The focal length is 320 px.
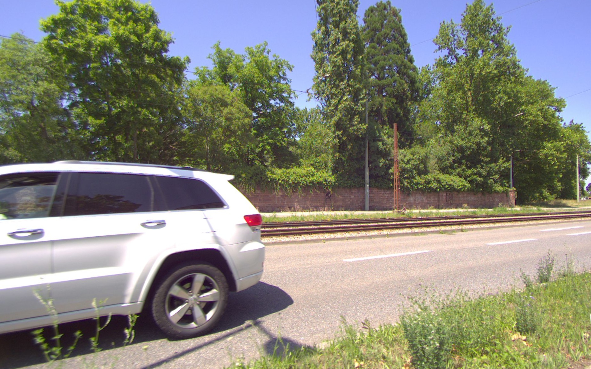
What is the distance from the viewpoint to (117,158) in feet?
65.4

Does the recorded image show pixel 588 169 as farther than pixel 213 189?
Yes

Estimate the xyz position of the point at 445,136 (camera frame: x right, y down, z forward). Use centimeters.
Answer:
(1957, -608, 4106)

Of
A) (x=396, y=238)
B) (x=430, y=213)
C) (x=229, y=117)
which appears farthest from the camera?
(x=430, y=213)

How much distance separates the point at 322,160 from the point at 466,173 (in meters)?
44.6

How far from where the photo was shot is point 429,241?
34.8 feet

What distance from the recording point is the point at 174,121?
33667 mm

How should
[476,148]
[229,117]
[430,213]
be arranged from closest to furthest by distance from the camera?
[229,117] → [430,213] → [476,148]

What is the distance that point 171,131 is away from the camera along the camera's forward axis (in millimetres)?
31824

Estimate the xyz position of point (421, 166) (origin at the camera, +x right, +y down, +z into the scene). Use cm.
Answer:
(1317, -181, 3300)

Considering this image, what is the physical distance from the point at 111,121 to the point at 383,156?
2252cm

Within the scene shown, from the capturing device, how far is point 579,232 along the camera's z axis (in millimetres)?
13117

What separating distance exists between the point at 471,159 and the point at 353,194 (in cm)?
1755

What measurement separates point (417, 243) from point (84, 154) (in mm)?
19280

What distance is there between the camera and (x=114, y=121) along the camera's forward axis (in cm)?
2019

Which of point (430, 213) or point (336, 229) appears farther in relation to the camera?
point (430, 213)

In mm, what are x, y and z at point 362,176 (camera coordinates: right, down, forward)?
(6223, -684, 29358)

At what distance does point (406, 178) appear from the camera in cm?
3199

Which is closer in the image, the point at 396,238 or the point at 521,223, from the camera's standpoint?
the point at 396,238

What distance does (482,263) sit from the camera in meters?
6.86

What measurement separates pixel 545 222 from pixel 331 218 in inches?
519

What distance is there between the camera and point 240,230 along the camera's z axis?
3557 mm

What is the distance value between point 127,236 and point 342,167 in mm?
26501
